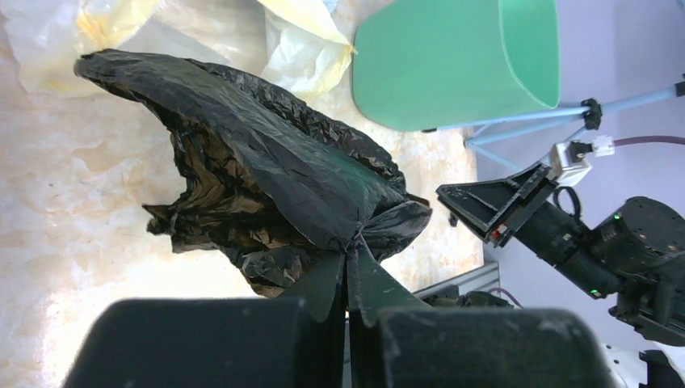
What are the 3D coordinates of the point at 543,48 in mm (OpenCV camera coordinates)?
(308, -231, 547)

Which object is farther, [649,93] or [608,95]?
[608,95]

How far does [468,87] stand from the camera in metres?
0.449

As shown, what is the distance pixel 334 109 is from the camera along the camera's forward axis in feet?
1.838

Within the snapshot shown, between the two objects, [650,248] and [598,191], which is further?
[598,191]

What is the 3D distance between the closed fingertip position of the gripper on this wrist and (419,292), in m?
0.576

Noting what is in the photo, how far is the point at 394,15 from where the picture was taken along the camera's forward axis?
0.515m

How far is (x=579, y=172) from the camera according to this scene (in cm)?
39.2

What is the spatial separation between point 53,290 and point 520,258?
904mm

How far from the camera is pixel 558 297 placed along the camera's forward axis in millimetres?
810

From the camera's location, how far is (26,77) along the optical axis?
11.57 inches

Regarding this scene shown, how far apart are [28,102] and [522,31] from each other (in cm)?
65.4

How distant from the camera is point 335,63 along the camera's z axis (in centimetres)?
42.4

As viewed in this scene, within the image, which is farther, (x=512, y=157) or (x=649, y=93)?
(x=512, y=157)

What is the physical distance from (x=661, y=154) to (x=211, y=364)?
2.882ft

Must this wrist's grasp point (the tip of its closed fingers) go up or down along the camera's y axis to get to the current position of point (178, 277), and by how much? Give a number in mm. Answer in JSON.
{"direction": "down", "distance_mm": 74}

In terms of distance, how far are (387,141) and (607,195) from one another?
0.487m

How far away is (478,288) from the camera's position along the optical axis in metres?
0.839

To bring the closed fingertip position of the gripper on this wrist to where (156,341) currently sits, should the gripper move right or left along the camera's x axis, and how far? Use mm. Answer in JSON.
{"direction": "left", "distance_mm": 17}

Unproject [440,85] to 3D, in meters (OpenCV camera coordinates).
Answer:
(0.125, -0.147, 0.471)

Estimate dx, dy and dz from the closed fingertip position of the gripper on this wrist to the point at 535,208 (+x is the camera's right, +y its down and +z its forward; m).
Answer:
(0.202, -0.003, 0.226)

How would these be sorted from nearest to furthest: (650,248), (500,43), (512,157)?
(650,248), (500,43), (512,157)

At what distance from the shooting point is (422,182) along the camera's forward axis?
709 mm

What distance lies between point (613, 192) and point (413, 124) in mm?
467

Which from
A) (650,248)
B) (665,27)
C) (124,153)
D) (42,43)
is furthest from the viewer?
(665,27)

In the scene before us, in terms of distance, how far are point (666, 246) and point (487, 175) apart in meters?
0.606

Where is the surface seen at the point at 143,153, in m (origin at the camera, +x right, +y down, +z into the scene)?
(-0.219, -0.043, 0.370)
